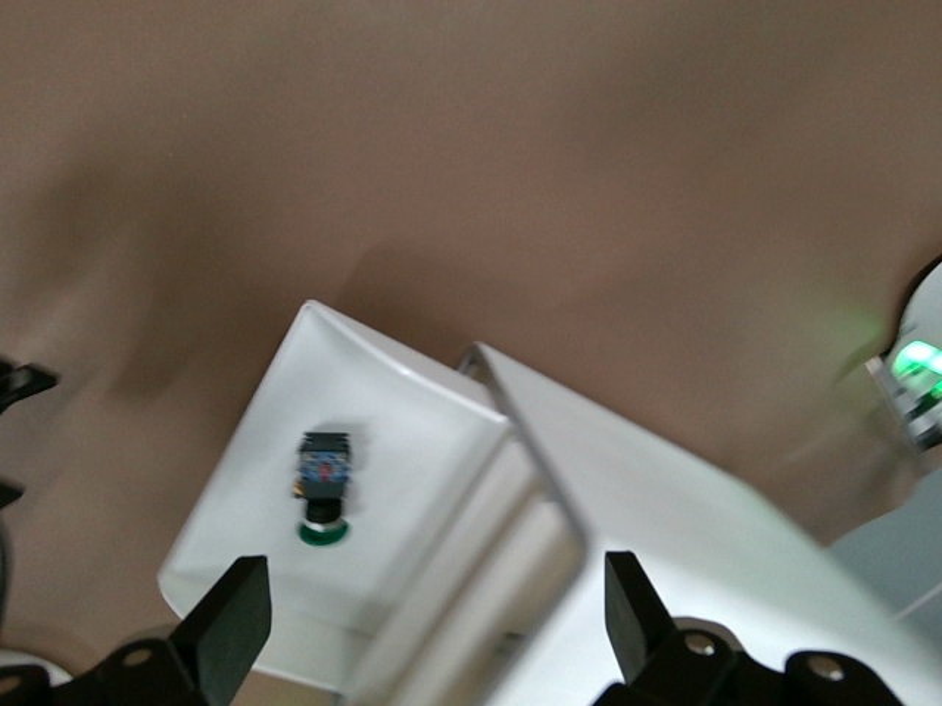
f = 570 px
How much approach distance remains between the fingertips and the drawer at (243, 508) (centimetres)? ~30.1 cm
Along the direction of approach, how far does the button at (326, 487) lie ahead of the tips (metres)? ~0.276 m
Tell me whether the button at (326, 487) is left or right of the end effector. left
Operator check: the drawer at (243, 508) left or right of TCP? left
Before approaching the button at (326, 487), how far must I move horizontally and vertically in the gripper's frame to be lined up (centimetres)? left: 10.3 cm / down: 7.6 cm
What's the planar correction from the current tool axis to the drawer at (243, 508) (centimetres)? left: 17.9 cm / down: 10.3 cm
